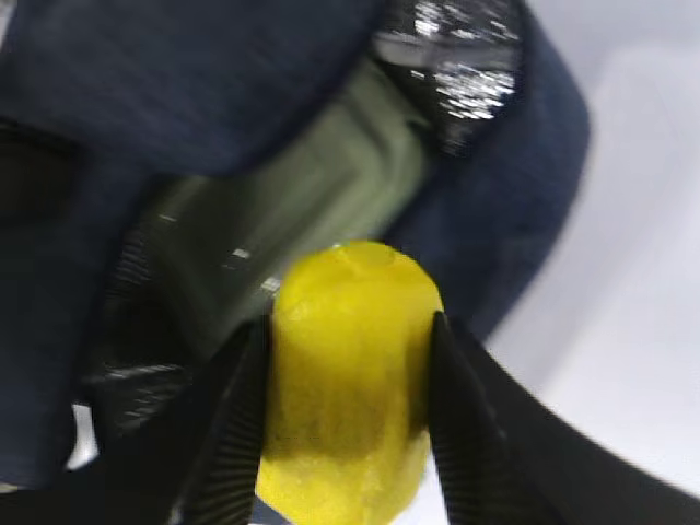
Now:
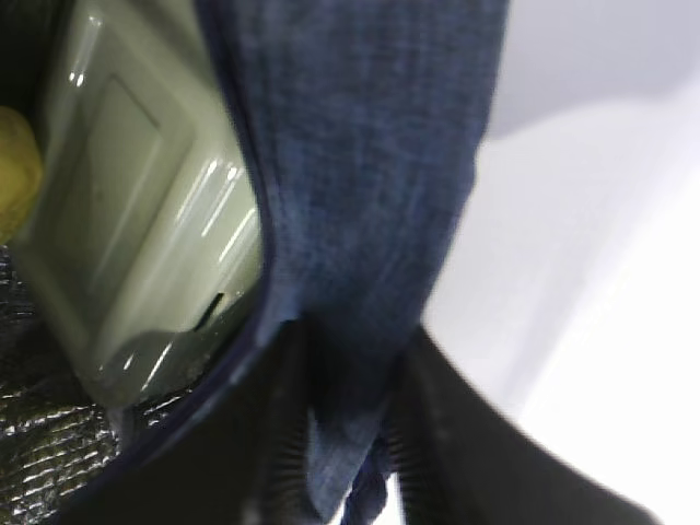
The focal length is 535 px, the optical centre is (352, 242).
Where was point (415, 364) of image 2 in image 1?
on the gripper
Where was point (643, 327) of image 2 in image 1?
[642, 371]
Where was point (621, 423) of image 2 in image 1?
[617, 443]
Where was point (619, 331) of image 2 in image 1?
[624, 372]
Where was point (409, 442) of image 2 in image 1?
on the gripper
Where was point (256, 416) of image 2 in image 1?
on the gripper
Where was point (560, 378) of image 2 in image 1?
[575, 404]
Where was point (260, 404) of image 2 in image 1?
on the gripper
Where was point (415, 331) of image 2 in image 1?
on the gripper
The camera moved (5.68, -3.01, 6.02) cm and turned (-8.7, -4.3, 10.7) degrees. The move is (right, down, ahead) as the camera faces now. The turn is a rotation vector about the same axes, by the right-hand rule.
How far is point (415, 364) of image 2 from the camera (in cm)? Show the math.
Match in image 1: it moves with the camera, so can't triangulate
Depth ≈ 9.5 cm
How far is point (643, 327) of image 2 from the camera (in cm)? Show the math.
Match in image 1: (642, 371)
Lens distortion: small
With the camera's turn undone = (642, 371) rotated by (8.7, 4.3, -10.7) degrees = (703, 231)
Shift in y = 231 - 327 = -96 px
Pixels from centre = 231 - 242 = -11 px
Depth = (focal length · move down - pixels from centre · move ahead) / shift = (535 · (-3.01) - (-11) · 6.02) / (-96) = (-1610.35 - (-66.22)) / (-96) = -1544.13 / (-96) = 16.1 cm
